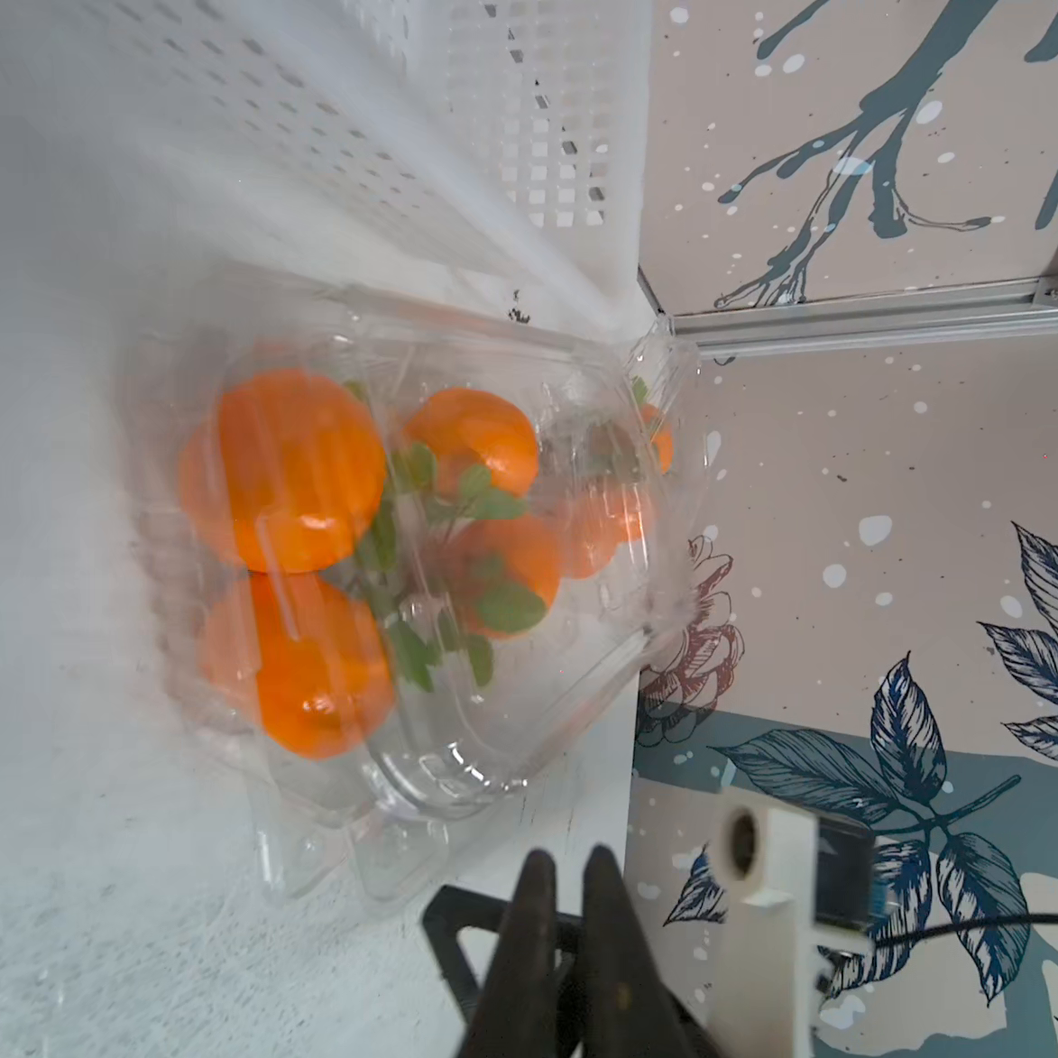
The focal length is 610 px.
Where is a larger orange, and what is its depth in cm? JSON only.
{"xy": [291, 445], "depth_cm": 17.7}
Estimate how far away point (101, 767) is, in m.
0.179
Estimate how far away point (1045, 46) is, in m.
0.395
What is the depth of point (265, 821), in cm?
23.3
